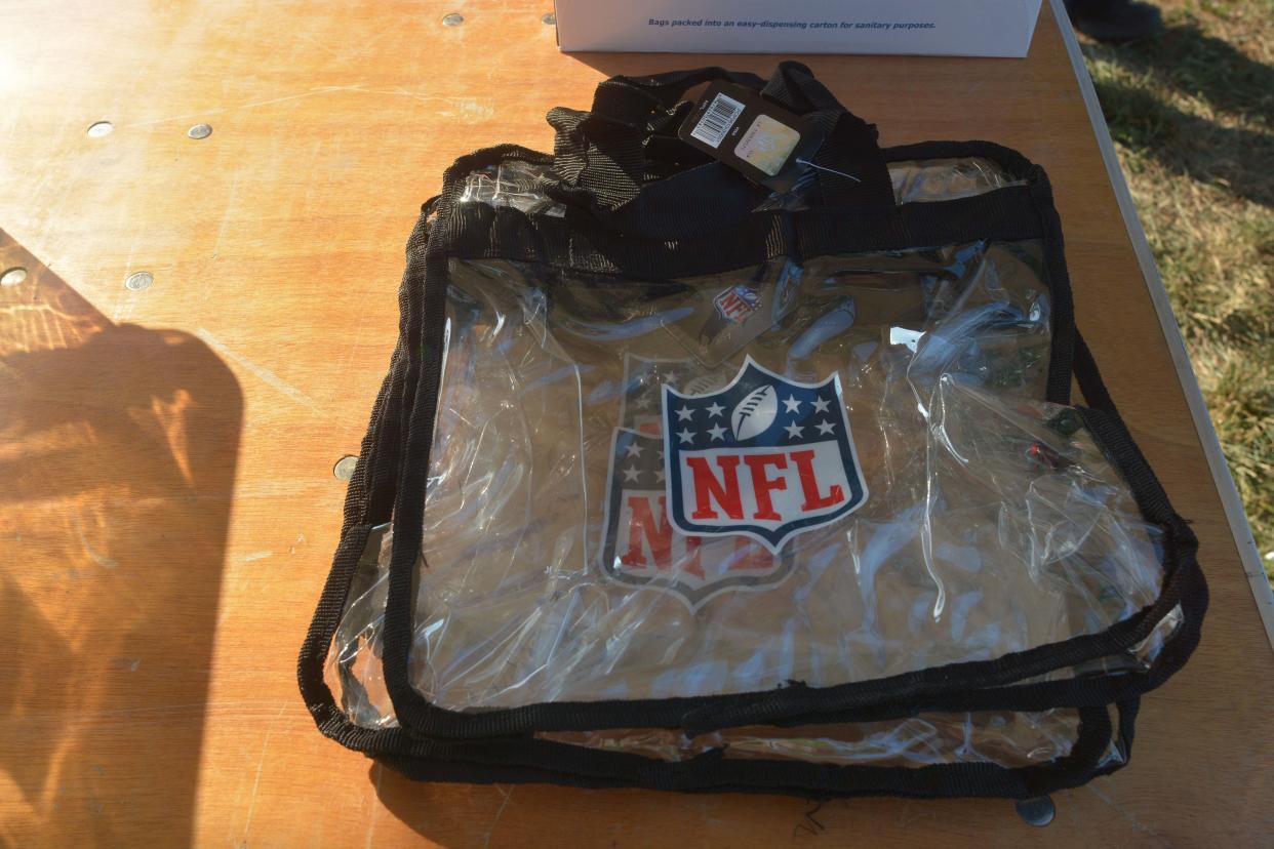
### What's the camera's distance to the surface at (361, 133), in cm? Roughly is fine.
63cm

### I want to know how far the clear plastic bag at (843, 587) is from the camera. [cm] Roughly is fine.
47cm

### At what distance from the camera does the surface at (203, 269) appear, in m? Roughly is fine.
0.58m

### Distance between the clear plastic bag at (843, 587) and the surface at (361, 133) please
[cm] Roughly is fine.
35cm

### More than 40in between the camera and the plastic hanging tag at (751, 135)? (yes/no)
no

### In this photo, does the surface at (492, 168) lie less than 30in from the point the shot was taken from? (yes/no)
yes

